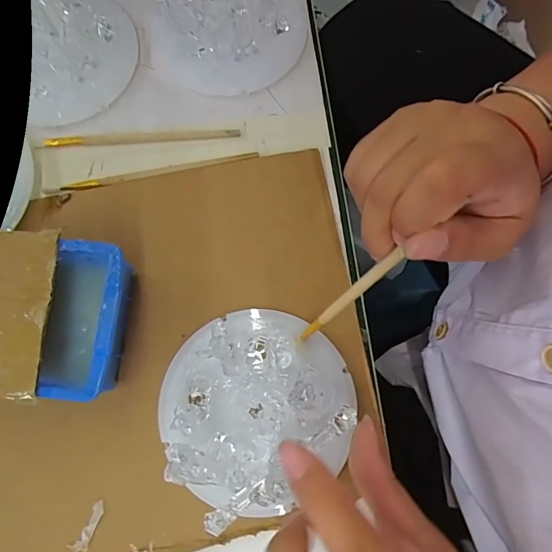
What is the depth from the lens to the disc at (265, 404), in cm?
27.4
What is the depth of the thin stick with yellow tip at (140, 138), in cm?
34.5
